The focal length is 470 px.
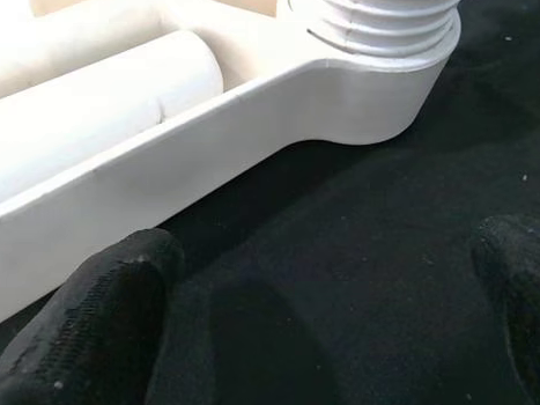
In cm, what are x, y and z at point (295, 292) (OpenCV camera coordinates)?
(0.8, 2.8, 14.8)

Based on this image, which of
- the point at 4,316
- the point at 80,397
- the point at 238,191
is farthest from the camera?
the point at 238,191

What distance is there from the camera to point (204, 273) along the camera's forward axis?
0.149m

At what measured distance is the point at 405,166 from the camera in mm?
178

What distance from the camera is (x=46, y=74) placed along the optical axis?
0.547 feet

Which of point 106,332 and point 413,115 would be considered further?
point 413,115

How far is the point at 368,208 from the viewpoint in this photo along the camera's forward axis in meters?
0.167

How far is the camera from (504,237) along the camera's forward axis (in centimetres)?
8.6

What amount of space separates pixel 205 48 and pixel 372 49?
0.061m

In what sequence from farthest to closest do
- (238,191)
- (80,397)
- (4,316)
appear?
(238,191) > (4,316) > (80,397)

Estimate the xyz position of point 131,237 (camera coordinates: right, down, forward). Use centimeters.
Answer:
(-2.6, 0.7, 9.0)

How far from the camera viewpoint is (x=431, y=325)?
0.143m

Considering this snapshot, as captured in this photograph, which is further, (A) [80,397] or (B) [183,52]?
(B) [183,52]

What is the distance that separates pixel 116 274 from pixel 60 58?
0.120 meters

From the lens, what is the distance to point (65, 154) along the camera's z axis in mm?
136

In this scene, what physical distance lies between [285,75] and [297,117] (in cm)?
2.5

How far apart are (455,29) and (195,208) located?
0.353 feet

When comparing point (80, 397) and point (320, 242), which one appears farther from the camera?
point (320, 242)

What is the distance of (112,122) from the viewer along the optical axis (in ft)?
0.475

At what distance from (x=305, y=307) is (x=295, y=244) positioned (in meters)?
0.022

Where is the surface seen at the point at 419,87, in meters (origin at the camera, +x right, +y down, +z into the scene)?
(0.052, -0.040, 0.158)

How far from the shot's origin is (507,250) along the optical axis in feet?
0.273

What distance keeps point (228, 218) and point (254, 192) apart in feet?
0.046
